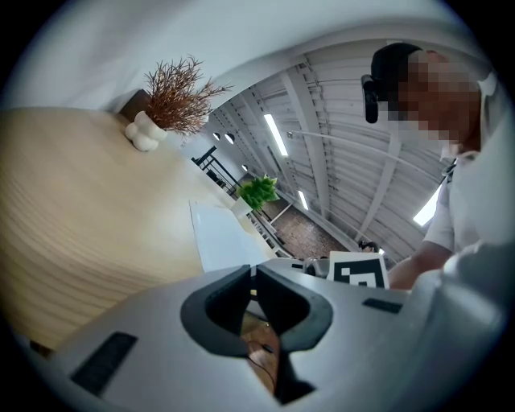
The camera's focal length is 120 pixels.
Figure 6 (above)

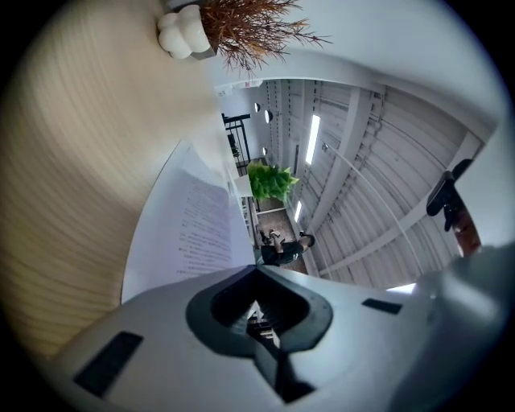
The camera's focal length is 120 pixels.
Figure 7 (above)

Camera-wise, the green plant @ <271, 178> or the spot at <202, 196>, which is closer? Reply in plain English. The spot at <202, 196>, by the look of it.
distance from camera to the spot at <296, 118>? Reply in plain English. Roughly 3.70m from the viewpoint.
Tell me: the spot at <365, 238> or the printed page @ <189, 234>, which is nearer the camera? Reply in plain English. The printed page @ <189, 234> is nearer the lens.
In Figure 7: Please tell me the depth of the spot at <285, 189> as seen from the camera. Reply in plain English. Close to 0.54m.
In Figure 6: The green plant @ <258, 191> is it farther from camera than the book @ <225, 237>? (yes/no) yes
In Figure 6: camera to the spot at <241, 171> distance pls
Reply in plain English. The spot at <241, 171> sits about 5.16m away.
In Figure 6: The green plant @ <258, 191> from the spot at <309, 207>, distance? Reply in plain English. Estimated: 4.50m.
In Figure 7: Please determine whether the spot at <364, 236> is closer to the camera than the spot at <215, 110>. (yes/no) no
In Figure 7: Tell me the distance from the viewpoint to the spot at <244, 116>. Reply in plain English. 3.66m, roughly.
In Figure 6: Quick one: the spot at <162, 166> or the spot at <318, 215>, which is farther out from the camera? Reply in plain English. The spot at <318, 215>, I'd say.
